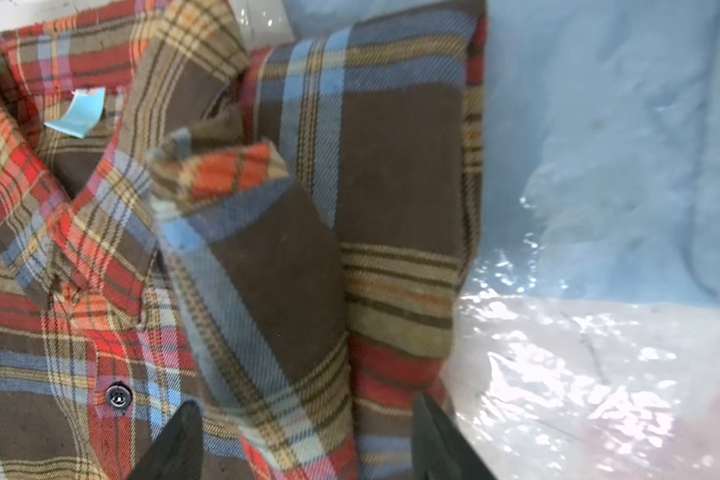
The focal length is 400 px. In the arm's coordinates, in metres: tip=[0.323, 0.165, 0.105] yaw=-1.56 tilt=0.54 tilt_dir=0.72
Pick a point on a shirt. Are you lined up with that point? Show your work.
Shirt: pixel (37, 364)
Going straight down, the gripper lands at: (316, 404)
Offset right in the image ≈ -0.166 m
Offset up in the image ≈ -0.037 m (as if seen from straight overhead; perspective puts the point's pixel above the landing spot)
Image right, in the arm's axes = (cos(yaw), sin(yaw)) = (cos(-1.56), sin(-1.56)) = (0.011, -1.000)
Image up, in the arm's axes = (-sin(yaw), cos(yaw)) = (1.000, 0.011)
Move = offset right * image right + offset up * image up = -0.166 * (0.011, -1.000) + (-0.037) * (1.000, 0.011) = (-0.039, 0.166) m
Goal = tip + move = (0.323, 0.165) + (-0.039, 0.166) = (0.284, 0.331) m
Distance to move = sqrt((-0.039)^2 + 0.166^2) = 0.171 m
Lined up (within 0.02 m)? 0.171 >= 0.02, so no
